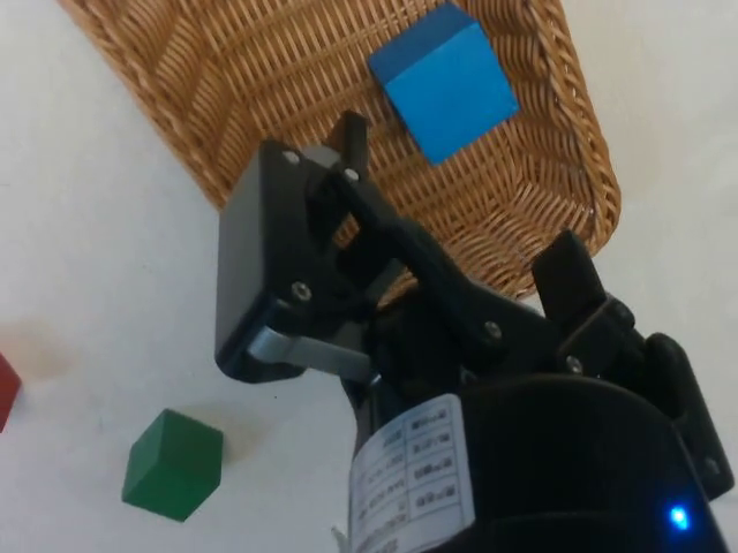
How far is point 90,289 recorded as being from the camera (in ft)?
1.452

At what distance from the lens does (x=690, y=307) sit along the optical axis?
518 mm

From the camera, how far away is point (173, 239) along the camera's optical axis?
16.90 inches

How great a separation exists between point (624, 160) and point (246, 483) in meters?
0.374

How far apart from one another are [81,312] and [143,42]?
207 mm

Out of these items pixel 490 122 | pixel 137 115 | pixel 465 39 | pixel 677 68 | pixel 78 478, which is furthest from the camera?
pixel 78 478

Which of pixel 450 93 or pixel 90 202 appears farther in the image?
pixel 90 202

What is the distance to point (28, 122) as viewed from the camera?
377 mm

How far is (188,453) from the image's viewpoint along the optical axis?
19.43 inches

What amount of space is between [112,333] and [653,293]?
37.6cm

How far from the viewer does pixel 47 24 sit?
350mm

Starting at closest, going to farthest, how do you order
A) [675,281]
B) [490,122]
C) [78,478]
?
[490,122] → [675,281] → [78,478]

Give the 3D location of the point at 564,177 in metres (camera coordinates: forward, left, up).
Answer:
(0.395, -0.108, 0.062)

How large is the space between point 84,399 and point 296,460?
0.167 metres

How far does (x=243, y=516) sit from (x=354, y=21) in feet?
1.364

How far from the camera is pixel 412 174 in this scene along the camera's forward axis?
407mm

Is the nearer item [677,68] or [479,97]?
[479,97]

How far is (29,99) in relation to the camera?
1.214 feet

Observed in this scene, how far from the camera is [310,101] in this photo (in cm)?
37.5

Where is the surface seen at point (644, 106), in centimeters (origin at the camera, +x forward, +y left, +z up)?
(41.9, -16.2, 10.8)

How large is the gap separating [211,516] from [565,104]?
434mm

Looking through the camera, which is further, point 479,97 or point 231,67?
point 231,67

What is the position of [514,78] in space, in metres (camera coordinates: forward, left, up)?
(0.365, -0.074, 0.109)
